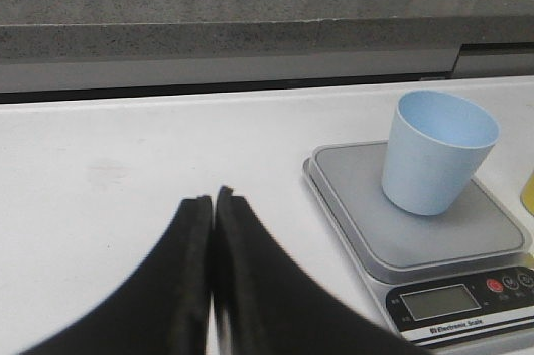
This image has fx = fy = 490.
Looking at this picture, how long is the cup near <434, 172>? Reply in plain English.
The object referred to as the cup near <434, 172> is roughly 0.100 metres long.

